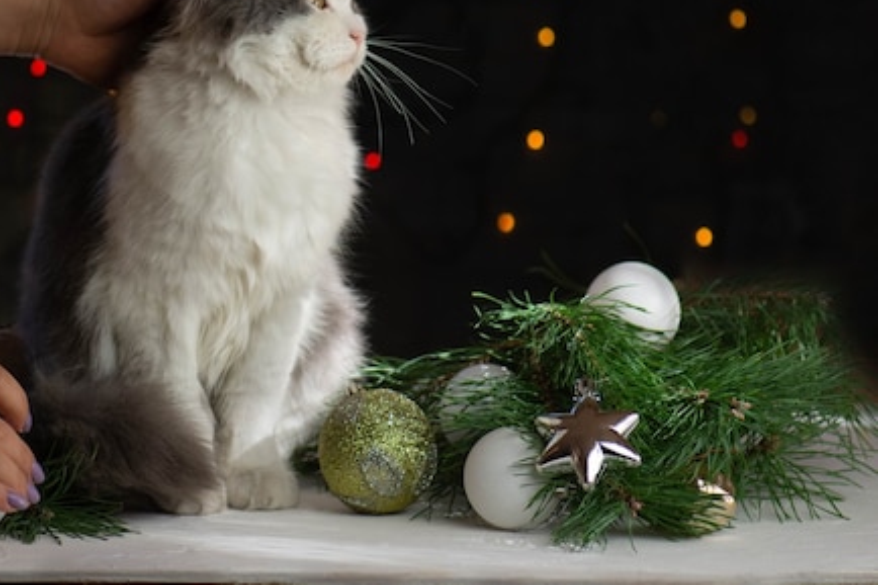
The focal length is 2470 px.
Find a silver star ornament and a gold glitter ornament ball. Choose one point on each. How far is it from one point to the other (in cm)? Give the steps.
Silver star ornament: pixel (587, 440), depth ≈ 144.7 cm
Gold glitter ornament ball: pixel (377, 452), depth ≈ 152.9 cm
Difference in the image plane ≈ 12.0 cm
Depth difference = 152.9 - 144.7 = 8.2 cm
Straight-line distance = √(difference in the image plane² + depth difference²) = √(12.0² + 8.2²) = 14.5 cm
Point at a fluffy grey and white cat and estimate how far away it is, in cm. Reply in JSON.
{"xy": [207, 233], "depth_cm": 156.9}
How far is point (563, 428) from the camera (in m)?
1.463
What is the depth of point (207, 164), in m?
1.574
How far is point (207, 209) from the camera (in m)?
1.567
